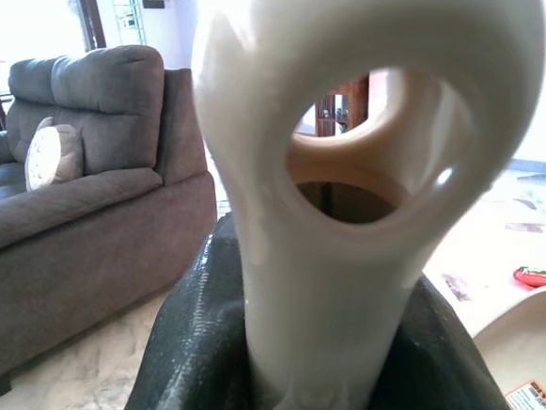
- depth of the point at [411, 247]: 6 cm
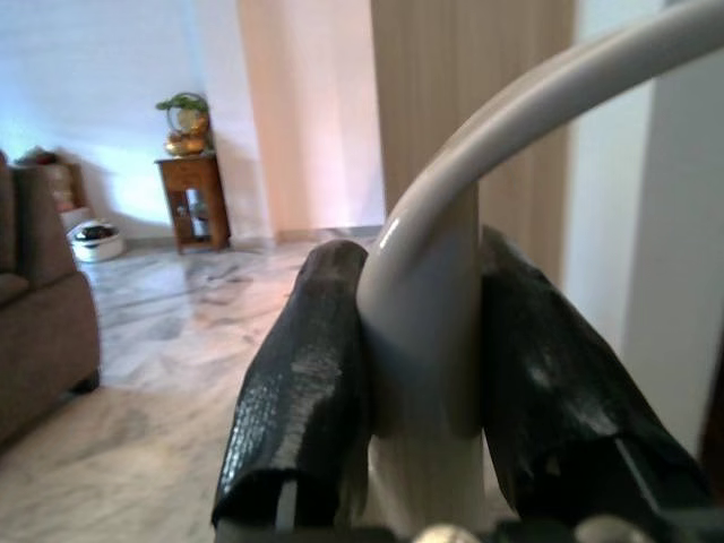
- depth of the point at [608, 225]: 85 cm
